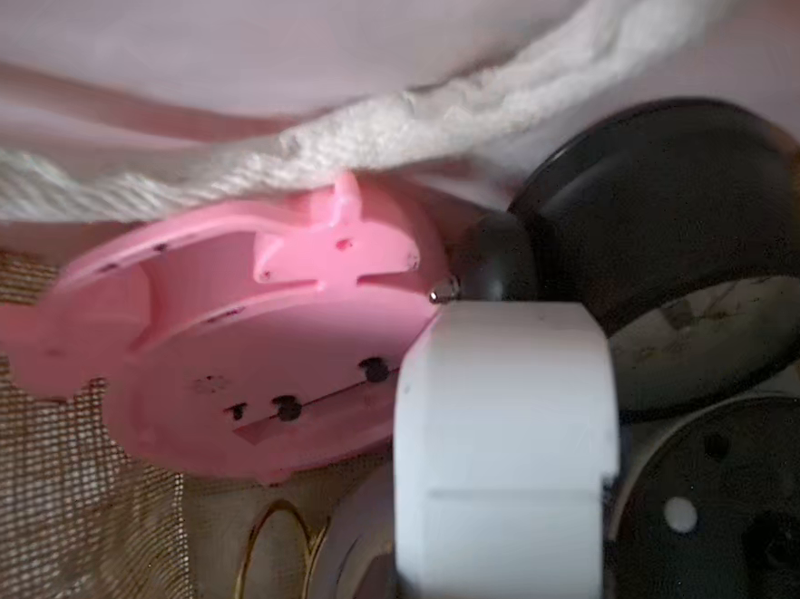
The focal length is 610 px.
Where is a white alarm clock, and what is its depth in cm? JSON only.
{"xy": [502, 518], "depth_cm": 7.7}
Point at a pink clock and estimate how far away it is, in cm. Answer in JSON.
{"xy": [242, 349], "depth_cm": 14.9}
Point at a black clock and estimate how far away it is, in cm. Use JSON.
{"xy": [687, 265], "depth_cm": 13.8}
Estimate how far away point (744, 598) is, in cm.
13.7
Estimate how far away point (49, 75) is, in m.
0.078
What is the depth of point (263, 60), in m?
0.084
